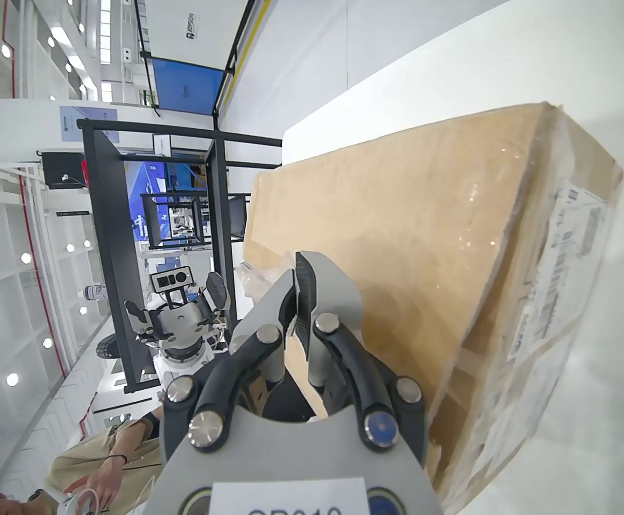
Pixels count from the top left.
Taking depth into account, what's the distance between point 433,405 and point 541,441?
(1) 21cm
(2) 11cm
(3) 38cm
(1)
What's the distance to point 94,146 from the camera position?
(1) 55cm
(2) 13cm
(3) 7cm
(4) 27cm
(1)
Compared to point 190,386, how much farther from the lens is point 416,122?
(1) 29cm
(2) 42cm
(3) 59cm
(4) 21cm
(4)
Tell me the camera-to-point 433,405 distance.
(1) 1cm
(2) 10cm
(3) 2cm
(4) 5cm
(2)
